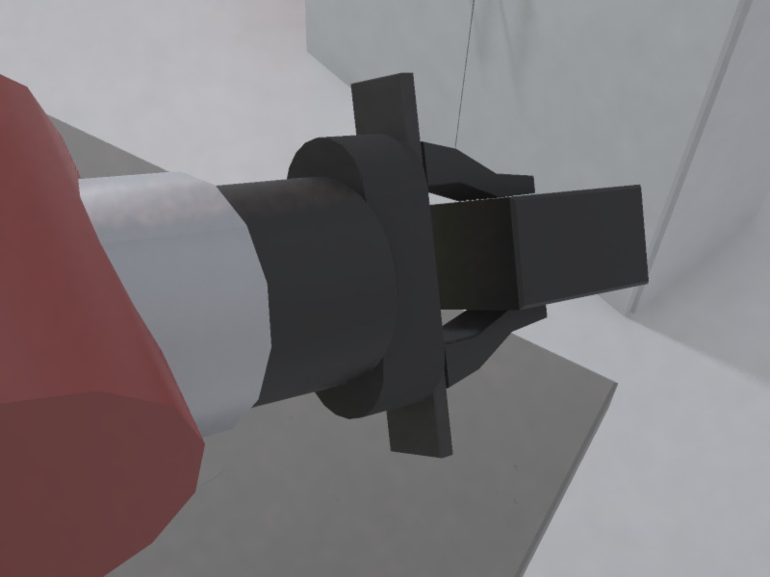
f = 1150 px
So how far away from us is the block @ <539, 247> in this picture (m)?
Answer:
0.372 metres
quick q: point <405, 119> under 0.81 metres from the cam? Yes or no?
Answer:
yes
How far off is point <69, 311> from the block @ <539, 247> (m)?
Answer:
0.183 metres
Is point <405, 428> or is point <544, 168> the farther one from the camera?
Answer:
point <544, 168>
